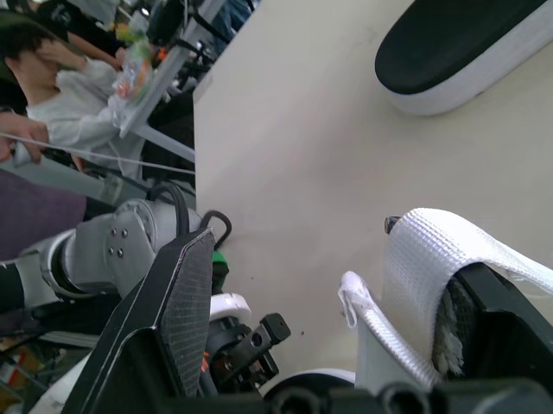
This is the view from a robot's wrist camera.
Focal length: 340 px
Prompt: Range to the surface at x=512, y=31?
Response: 171 millimeters

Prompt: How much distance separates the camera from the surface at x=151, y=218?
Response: 205 millimeters

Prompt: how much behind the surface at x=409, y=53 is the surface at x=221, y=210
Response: 131 millimeters

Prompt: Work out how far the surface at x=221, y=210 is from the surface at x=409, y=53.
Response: 218 millimeters

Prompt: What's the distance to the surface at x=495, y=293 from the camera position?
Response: 63 millimeters

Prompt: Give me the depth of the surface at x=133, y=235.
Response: 203 millimeters

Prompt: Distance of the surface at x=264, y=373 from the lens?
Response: 190 millimeters

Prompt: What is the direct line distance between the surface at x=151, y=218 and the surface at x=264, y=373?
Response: 113 millimeters

